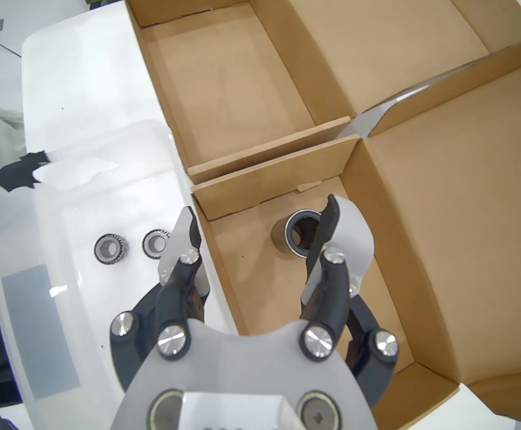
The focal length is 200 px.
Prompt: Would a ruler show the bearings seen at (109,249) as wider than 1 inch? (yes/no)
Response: Yes.

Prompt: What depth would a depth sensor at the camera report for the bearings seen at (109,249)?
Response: Roughly 10 inches.

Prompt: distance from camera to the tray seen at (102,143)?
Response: Roughly 7 inches.

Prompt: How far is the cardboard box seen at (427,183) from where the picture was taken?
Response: Roughly 8 inches.

